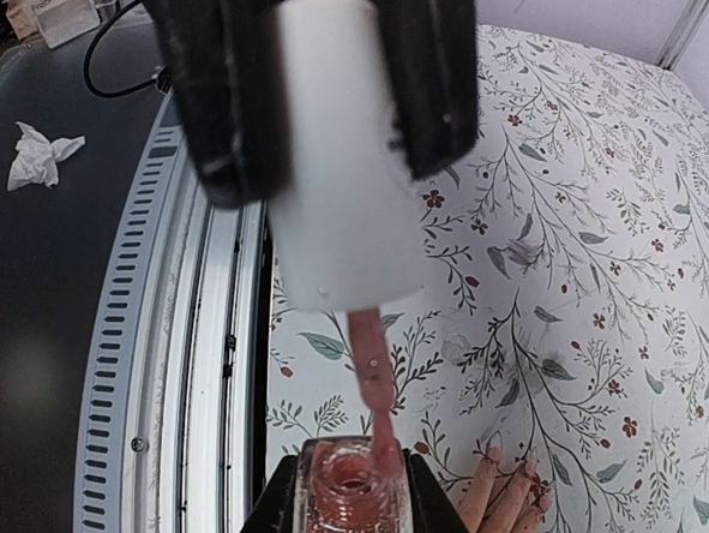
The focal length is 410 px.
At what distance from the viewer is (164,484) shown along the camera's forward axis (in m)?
0.223

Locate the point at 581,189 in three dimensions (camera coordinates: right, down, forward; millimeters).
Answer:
(233, -78, 370)

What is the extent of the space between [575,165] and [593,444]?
283 millimetres

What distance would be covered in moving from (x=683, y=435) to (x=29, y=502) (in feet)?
1.720

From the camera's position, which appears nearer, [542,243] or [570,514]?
[570,514]

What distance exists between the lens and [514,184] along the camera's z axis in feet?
1.195

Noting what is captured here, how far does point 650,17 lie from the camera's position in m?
0.522

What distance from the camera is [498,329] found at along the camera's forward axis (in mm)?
293

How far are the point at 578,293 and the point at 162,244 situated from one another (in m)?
0.349

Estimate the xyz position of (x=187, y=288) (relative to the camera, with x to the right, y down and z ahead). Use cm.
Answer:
(-12.6, 1.7, 29.1)

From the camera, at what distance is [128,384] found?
0.252 meters

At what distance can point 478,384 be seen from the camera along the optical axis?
0.272 m

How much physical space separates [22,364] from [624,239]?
554 millimetres

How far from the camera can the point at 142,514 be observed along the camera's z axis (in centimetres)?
21.0

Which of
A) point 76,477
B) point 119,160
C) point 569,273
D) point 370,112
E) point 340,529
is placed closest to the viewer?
point 370,112

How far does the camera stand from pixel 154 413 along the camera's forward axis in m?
0.245

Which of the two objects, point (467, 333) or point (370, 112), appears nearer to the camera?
point (370, 112)

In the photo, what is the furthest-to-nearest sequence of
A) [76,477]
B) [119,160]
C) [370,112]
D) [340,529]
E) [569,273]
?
[119,160]
[569,273]
[76,477]
[340,529]
[370,112]

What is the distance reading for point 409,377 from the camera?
0.893 ft

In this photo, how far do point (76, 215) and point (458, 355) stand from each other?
35.1cm

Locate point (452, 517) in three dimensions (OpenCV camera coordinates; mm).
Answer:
(18, 46, 64)

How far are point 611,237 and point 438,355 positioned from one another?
0.220m
